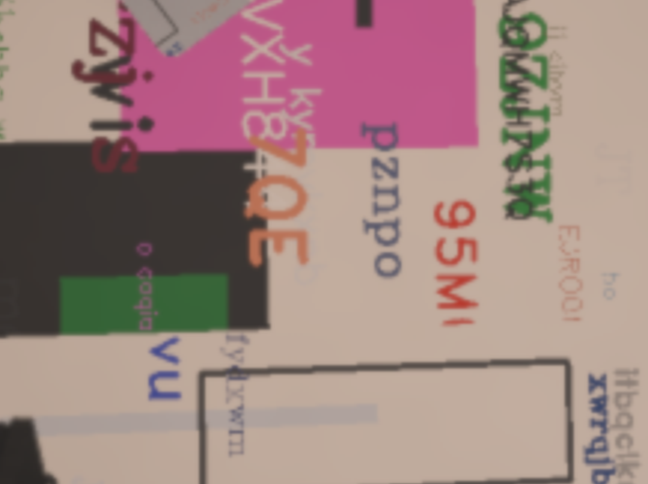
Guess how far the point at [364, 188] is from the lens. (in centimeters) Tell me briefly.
About 22.4 centimetres.

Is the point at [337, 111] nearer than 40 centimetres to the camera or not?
Yes.

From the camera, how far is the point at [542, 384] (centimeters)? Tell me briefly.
Estimated at 22.8 centimetres.

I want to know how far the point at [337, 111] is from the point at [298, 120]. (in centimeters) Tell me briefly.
Roughly 0.9 centimetres in a straight line.

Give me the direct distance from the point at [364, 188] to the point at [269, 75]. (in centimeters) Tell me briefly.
Estimated: 3.2 centimetres.

